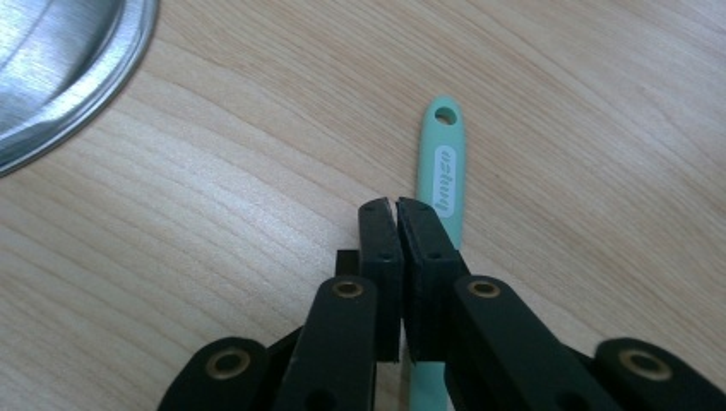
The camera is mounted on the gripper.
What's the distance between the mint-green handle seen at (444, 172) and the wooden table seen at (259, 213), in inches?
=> 2.3
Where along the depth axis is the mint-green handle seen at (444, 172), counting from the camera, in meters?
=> 0.119
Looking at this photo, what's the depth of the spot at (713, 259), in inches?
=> 5.0
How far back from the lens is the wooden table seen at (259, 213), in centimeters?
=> 11.4
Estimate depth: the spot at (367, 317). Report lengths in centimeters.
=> 6.1
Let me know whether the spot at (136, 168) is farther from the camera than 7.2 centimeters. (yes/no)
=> Yes
